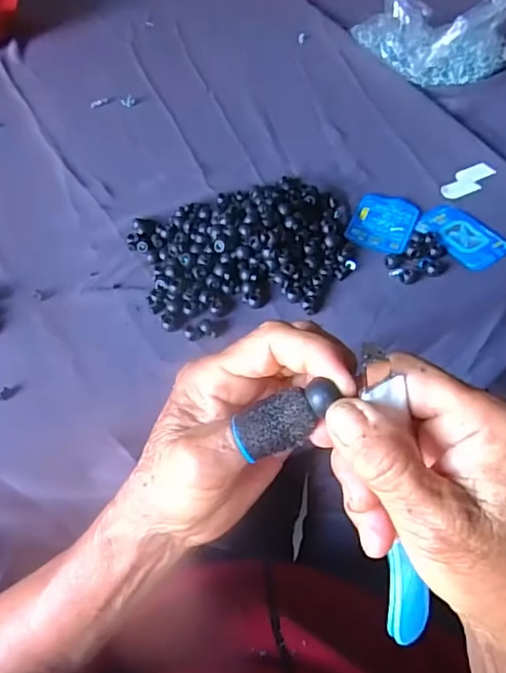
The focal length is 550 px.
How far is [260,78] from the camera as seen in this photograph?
0.86m

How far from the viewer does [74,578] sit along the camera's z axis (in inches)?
10.22

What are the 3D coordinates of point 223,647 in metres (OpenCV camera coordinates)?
(-0.019, 0.199, 0.339)

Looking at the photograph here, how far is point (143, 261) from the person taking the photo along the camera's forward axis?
22.84 inches

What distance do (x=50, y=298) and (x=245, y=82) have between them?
490 mm

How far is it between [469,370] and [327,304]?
8.68 inches

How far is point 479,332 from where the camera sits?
2.077ft

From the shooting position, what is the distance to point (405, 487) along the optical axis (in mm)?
187

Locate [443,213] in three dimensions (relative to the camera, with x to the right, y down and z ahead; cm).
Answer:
(21.6, -13.9, 66.5)

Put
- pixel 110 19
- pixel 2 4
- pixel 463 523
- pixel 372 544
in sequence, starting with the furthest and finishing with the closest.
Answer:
pixel 110 19, pixel 2 4, pixel 372 544, pixel 463 523

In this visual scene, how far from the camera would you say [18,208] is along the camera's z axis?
643 mm

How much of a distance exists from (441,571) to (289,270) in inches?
15.90

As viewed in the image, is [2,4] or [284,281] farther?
[2,4]

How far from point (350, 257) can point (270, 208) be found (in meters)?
0.10

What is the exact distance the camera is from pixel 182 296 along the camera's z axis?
54.0 cm

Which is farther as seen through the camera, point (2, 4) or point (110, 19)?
point (110, 19)

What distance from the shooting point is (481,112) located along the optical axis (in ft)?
2.77

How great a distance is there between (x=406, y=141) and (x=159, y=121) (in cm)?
32.9

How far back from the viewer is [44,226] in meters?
0.62

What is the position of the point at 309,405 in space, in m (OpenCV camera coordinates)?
(0.021, 0.026, 0.209)

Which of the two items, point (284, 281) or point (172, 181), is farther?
point (172, 181)

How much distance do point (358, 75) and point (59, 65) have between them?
0.45 metres

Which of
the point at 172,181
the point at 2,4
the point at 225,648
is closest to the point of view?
the point at 225,648
